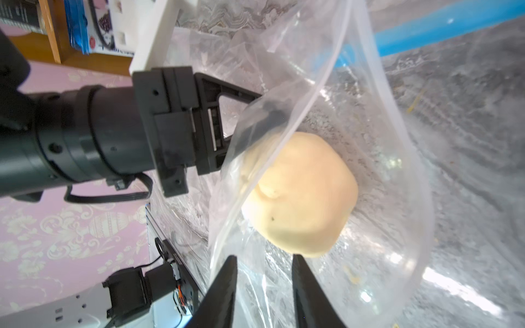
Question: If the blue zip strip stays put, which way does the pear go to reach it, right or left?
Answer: right

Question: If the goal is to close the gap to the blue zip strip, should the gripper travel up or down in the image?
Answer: up

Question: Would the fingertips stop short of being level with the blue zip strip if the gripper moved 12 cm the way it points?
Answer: Nope

